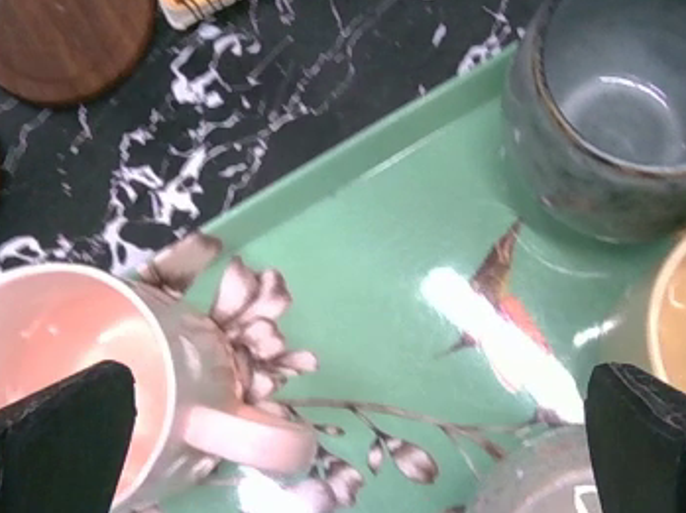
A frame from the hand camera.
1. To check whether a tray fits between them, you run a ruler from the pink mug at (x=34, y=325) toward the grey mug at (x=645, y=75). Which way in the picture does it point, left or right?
Right
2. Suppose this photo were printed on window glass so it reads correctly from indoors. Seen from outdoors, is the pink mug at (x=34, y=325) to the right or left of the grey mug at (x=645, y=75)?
Right
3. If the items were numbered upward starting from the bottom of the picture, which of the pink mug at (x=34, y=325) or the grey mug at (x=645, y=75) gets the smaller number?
The pink mug
